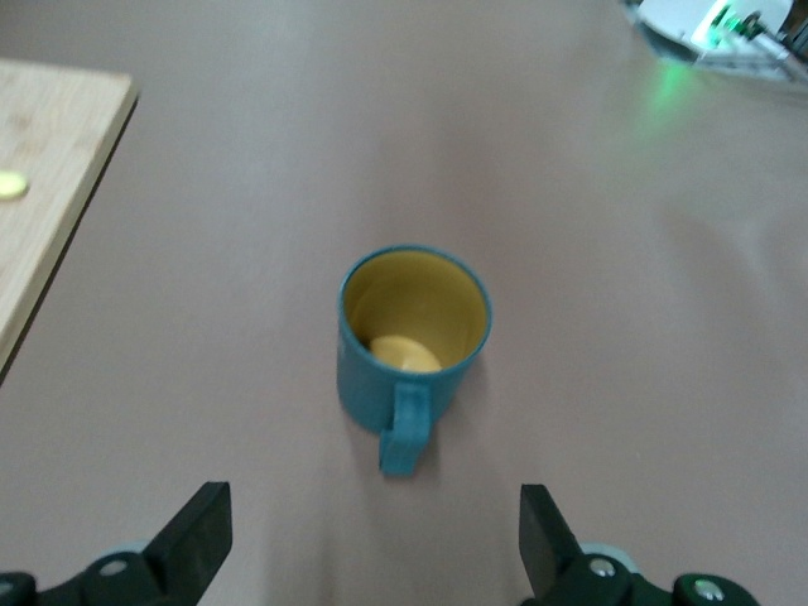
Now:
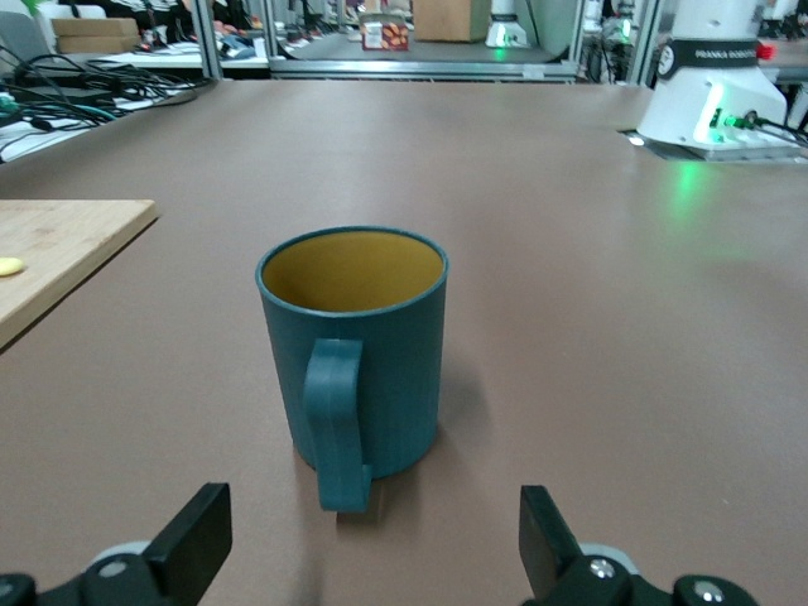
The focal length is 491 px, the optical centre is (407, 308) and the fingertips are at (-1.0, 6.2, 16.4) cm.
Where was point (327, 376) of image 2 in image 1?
[409, 420]
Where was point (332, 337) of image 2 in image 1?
[408, 382]
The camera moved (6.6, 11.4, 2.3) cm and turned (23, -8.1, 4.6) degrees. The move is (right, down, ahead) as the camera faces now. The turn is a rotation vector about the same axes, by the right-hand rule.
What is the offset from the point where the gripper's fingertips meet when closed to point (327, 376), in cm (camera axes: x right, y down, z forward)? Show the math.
Same point in image 1: (409, 420)
Lens distortion: small
With the camera's turn undone = (409, 420) rotated by (-23, 8.1, -4.6) degrees = (508, 662)
Shift in y = 662 - 376 = 286 px
Pixels from centre = 662 - 308 = 354 px
Depth = (focal length * move down - pixels from centre * move ahead) / shift = (491 * 11.4 - 354 * 2.3) / 286 = (5597.4 - 814.2) / 286 = 4783.2 / 286 = 16.7 cm
Right of the camera = (x - centre x) * depth / focal length = (327 - 407) * 16.7 / 491 = -2.7 cm
Down from the camera = (y - centre y) * depth / focal length = (376 - 308) * 16.7 / 491 = 2.3 cm
From the fingertips = (right, down, depth) - fingertips = (-2.7, 2.3, 16.7) - (-1.0, 6.2, 16.4) = (-1.7, -3.9, 0.3) cm
If I closed now, would that point be between the fingertips? no
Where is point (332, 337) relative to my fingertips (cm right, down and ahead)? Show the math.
Same point in image 1: (408, 382)
Lens distortion: small
With the camera's turn undone = (408, 382) rotated by (-23, 8.1, -4.6) degrees = (501, 609)
Shift in y = 609 - 337 = 272 px
Pixels from centre = 609 - 308 = 301 px
Depth = (focal length * move down - pixels from centre * move ahead) / shift = (491 * 11.4 - 301 * 2.3) / 272 = (5597.4 - 692.3) / 272 = 4905.1 / 272 = 18.0 cm
Right of the camera = (x - centre x) * depth / focal length = (332 - 407) * 18.0 / 491 = -2.7 cm
Down from the camera = (y - centre y) * depth / focal length = (337 - 308) * 18.0 / 491 = 1.1 cm
From the fingertips = (right, down, depth) - fingertips = (-2.7, 1.1, 18.0) - (-1.0, 6.2, 16.4) = (-1.7, -5.1, 1.6) cm
If I closed now, would that point be between the fingertips? no
